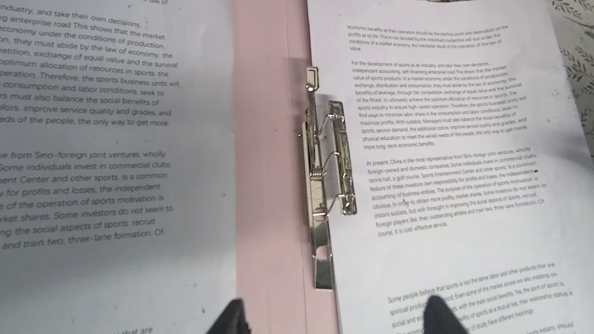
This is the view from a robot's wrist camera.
Prompt: Side of the folder located at (268, 131) with respect to the end effector: left or right?
[A] right
[B] left
Response: [B] left

Prompt: How far apart are the fingertips and the metal clip located at (324, 164)?
[A] 9.4 centimeters
[B] 13.4 centimeters
[C] 4.7 centimeters
[D] 6.6 centimeters
Response: [B] 13.4 centimeters

Prompt: In gripper-forward terms, how far away is the folder located at (268, 131) from the tips?
[A] 13.6 centimeters
[B] 24.0 centimeters
Response: [A] 13.6 centimeters

